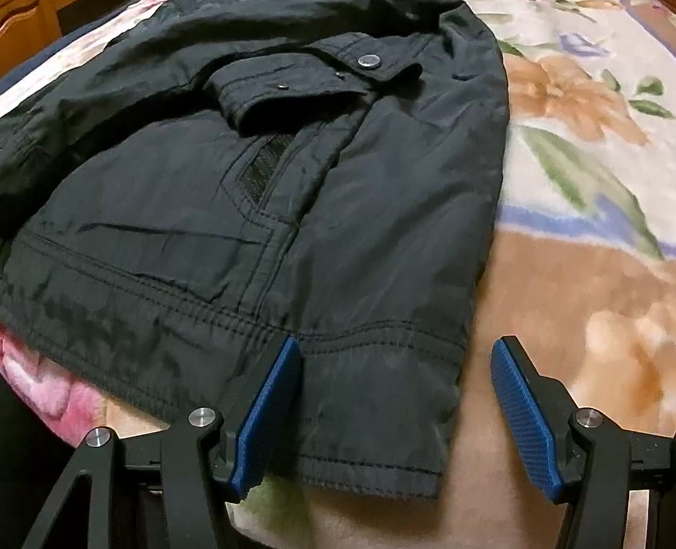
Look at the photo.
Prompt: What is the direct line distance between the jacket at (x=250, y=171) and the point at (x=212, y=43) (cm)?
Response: Around 12 centimetres.

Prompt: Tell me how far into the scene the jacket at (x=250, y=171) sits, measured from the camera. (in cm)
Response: Around 15 centimetres.

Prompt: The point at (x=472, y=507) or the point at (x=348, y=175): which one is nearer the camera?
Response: The point at (x=472, y=507).

